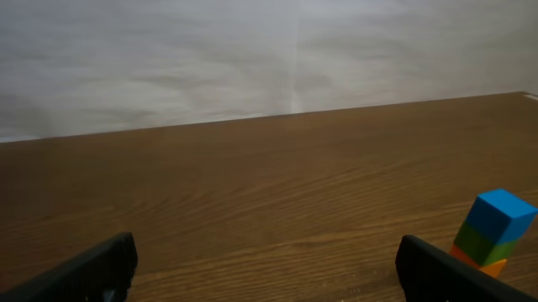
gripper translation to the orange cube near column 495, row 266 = right 197 millimeters; down 118 millimeters; forward 99 millimeters
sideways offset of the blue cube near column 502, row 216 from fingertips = right 180 millimeters
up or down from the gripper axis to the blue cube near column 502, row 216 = down
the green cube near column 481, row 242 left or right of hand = right
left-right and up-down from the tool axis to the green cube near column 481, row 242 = right 177 millimeters; down 92 millimeters
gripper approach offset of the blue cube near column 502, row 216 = 97 millimeters
